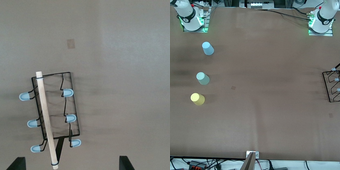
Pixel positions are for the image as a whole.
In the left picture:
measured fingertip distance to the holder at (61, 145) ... 36 centimeters.
